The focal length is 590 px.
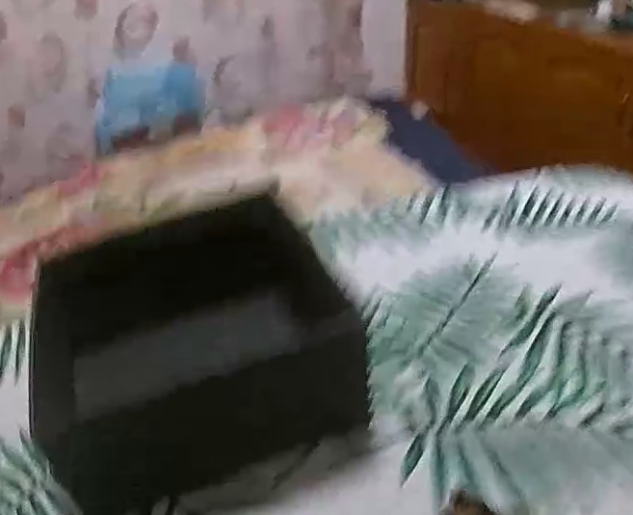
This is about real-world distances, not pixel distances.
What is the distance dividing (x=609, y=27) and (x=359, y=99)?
29.87 inches

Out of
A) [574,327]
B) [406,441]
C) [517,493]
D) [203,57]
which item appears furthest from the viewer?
[203,57]

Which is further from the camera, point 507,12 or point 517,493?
point 507,12

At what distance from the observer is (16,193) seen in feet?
6.356

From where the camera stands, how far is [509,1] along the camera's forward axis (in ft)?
5.548

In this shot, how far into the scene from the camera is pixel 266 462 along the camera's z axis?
230 millimetres

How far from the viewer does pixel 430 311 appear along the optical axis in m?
0.305

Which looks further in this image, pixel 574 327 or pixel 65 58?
pixel 65 58

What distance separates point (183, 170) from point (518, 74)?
40.98 inches

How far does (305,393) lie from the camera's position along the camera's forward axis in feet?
0.719

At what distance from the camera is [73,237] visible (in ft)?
3.642

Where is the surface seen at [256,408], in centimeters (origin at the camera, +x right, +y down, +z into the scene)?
(-2.3, 5.4, 21.3)

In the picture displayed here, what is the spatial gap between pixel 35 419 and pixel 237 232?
0.151 meters

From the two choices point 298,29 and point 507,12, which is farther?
point 298,29

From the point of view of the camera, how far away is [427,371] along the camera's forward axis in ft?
0.875

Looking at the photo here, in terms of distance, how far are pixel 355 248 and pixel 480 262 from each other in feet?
0.251

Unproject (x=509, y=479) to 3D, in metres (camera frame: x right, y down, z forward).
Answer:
(0.074, 0.086, 0.209)

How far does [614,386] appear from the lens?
245 mm

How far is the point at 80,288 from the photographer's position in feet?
0.955

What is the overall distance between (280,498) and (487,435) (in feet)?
0.293

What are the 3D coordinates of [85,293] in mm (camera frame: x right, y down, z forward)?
(-121, 12, 293)

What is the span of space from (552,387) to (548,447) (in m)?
0.038

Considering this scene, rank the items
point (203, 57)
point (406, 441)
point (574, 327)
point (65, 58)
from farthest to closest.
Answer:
point (203, 57)
point (65, 58)
point (574, 327)
point (406, 441)
